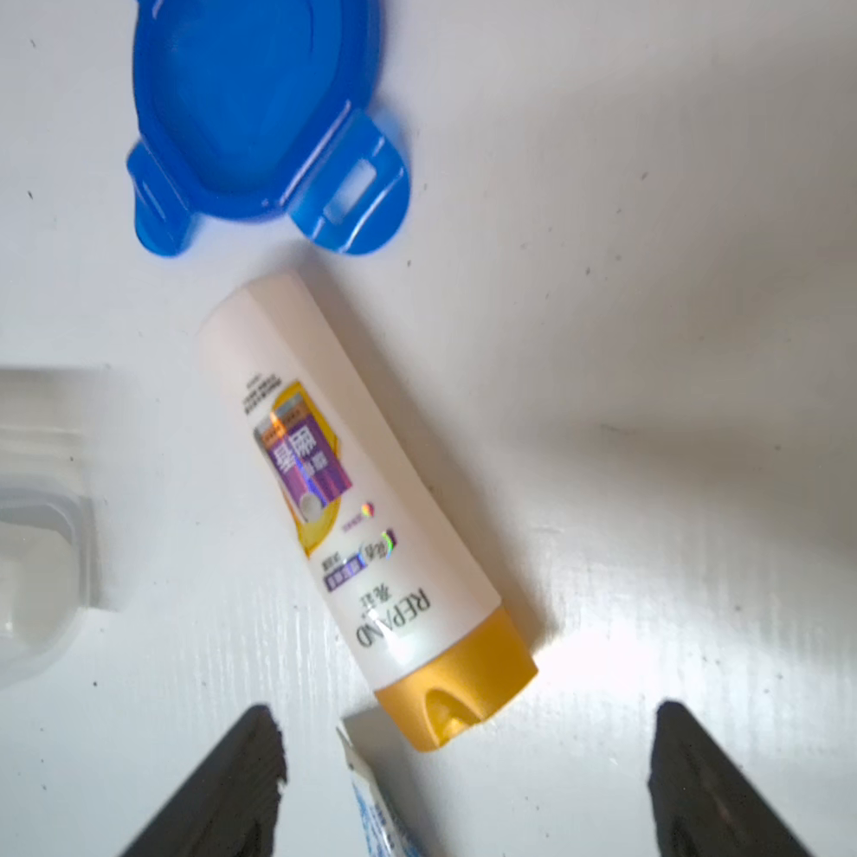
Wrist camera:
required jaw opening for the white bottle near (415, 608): 3.4 cm.
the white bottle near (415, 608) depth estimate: 13.8 cm.
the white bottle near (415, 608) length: 11.7 cm.
